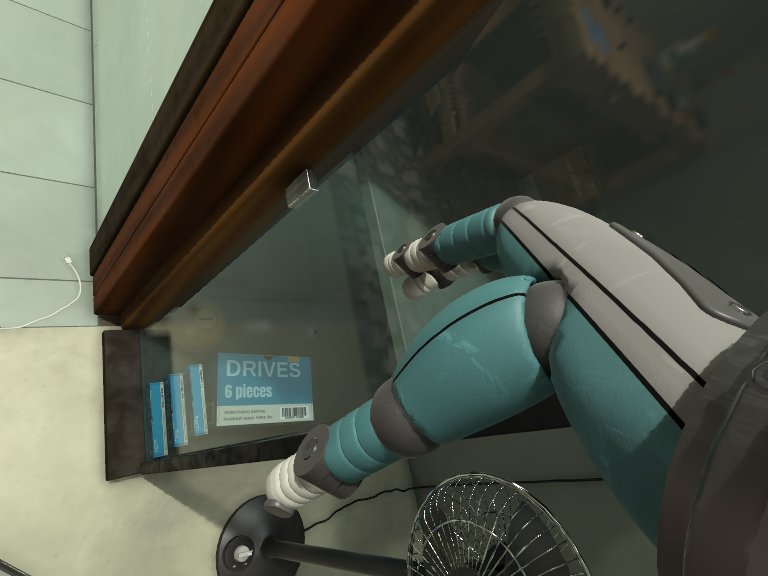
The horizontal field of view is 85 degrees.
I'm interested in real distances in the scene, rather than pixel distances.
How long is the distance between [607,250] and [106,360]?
1074 millimetres

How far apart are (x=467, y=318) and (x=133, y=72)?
0.993m

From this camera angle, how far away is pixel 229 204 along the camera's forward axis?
1.873 ft

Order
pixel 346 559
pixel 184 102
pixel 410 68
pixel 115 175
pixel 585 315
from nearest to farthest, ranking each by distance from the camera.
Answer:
pixel 585 315 < pixel 410 68 < pixel 184 102 < pixel 346 559 < pixel 115 175

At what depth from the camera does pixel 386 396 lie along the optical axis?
0.094m

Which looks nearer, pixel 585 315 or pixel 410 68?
pixel 585 315

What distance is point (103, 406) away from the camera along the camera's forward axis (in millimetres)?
903

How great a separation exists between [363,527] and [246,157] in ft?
3.677

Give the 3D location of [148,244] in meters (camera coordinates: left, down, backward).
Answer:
(0.383, -0.071, -0.682)

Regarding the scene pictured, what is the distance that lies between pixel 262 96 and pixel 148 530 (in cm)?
92.0

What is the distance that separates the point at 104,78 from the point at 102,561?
1.075 metres

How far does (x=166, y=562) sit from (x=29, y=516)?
0.275m

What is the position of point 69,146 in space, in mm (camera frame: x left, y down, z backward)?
(774, -348, -1031)

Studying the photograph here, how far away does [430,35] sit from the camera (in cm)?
35.3

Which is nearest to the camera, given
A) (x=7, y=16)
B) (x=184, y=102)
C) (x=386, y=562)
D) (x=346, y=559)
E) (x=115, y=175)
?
(x=184, y=102)

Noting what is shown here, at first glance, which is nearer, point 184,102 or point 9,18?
point 184,102

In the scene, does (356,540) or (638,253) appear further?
(356,540)

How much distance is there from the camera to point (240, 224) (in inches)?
23.65

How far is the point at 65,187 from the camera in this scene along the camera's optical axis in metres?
0.995

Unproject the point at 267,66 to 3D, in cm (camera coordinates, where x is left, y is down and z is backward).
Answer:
(11.1, -21.1, -40.0)

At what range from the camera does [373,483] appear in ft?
4.265

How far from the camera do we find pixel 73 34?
1.132m

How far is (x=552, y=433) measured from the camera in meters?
1.074
